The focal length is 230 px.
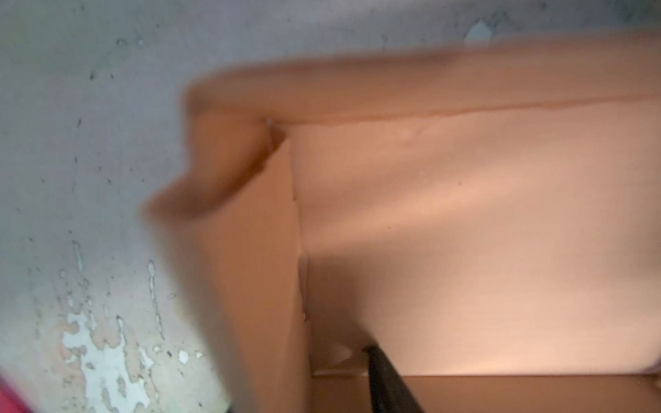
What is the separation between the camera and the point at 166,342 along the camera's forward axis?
0.126 meters

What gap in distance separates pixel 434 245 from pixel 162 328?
142 mm

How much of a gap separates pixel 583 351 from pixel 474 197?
0.075 m

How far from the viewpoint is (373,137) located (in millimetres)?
88

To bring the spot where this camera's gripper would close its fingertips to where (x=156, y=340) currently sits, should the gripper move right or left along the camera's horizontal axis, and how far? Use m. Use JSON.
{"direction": "left", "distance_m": 0.091}

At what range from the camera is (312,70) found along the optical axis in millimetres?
91

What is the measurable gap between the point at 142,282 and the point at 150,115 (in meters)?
0.078

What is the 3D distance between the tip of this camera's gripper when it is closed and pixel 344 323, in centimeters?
1.6

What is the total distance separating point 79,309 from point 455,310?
0.645ft

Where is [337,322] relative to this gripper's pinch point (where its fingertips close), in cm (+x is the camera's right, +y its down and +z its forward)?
(0.6, -0.7, 1.1)

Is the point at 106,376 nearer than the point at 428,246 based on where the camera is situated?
No

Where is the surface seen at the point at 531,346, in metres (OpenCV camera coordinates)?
(0.086, 0.048, 0.095)

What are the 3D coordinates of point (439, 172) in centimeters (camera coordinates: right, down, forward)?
(4.3, -1.7, 8.6)

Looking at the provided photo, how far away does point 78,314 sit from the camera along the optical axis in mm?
132

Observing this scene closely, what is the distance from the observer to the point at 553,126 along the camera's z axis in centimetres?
7.8

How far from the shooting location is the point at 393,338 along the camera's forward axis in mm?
104

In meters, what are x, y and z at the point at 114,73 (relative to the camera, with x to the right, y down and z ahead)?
(-0.093, -0.062, 0.104)

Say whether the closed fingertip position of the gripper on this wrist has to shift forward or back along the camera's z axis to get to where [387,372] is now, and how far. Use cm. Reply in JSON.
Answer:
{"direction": "back", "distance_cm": 1.8}

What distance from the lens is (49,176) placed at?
118 mm

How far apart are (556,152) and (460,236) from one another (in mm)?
40

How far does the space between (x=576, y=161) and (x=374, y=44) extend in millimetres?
80

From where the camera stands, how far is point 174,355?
4.99 inches

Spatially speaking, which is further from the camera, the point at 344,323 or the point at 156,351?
the point at 156,351

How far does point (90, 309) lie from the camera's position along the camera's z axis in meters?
0.130
